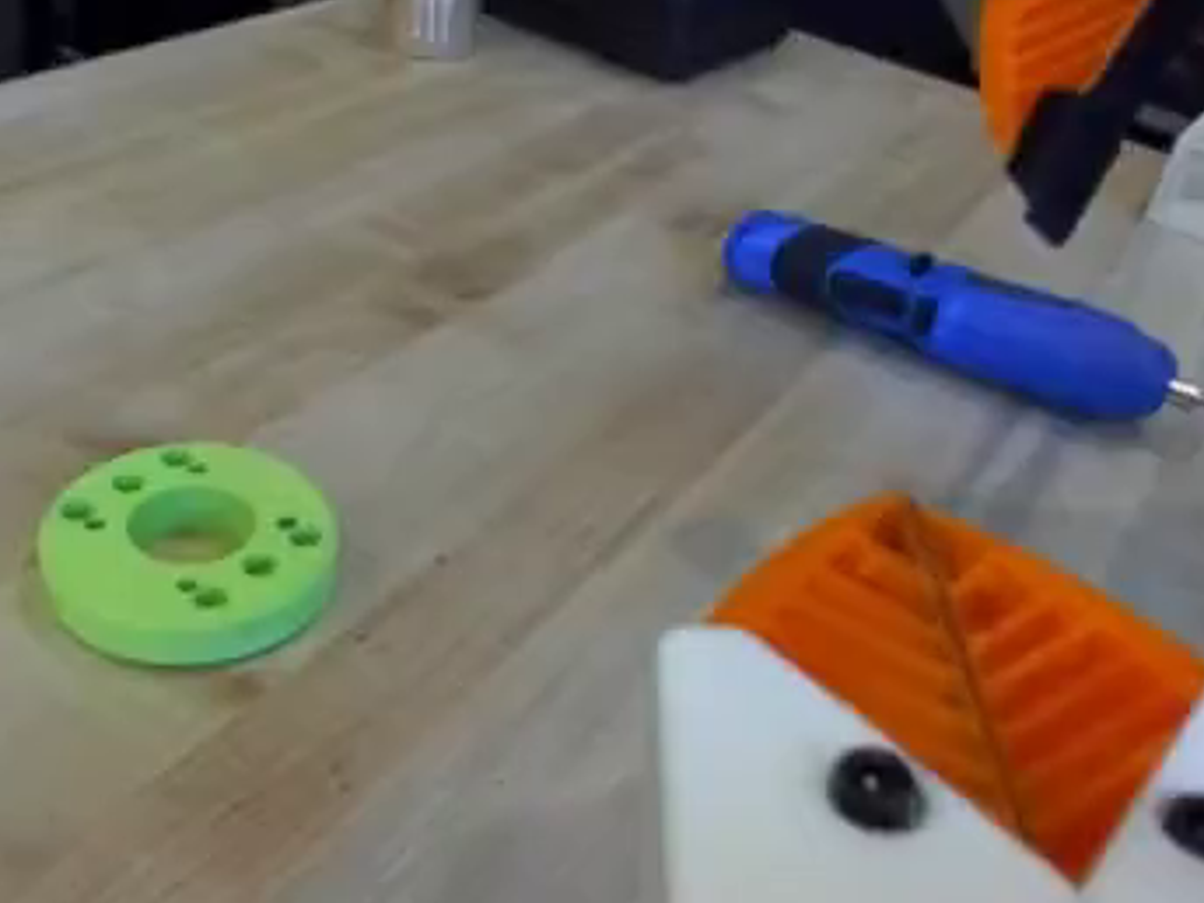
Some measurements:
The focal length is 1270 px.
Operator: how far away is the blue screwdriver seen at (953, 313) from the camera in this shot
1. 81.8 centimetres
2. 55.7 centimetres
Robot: 2
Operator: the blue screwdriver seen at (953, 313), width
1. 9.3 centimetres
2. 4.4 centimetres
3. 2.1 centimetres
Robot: 2
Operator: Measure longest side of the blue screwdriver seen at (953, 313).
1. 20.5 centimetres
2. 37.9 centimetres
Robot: 1
